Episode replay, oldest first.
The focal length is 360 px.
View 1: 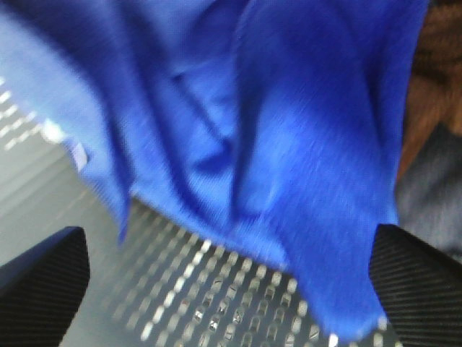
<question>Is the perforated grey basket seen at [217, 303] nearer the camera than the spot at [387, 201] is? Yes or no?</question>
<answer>No</answer>
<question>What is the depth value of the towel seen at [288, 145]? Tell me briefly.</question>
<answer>It's roughly 0.161 metres from the lens.</answer>
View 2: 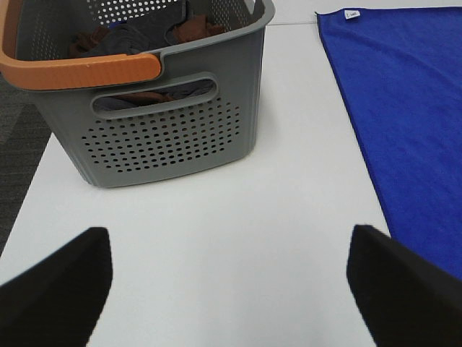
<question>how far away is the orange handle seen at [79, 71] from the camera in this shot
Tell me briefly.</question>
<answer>Somewhere near 0.300 metres.</answer>
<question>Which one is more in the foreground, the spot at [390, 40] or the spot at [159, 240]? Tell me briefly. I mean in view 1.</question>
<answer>The spot at [390, 40] is closest.</answer>
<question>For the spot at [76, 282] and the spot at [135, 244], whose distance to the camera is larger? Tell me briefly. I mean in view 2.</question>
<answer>I think the spot at [135, 244].</answer>
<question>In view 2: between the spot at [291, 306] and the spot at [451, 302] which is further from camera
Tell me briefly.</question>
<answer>My answer is the spot at [291, 306].</answer>
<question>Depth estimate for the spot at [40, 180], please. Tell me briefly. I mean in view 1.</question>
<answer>About 0.287 metres.</answer>
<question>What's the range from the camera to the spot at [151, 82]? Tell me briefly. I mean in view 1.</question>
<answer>Depth: 0.161 metres.</answer>
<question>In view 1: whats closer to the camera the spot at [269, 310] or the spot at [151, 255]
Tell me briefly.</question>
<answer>Should be the spot at [269, 310].</answer>
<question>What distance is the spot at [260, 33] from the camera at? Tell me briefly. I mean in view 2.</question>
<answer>0.342 metres.</answer>
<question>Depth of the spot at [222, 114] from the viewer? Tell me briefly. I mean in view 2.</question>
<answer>I'd say 0.392 metres.</answer>
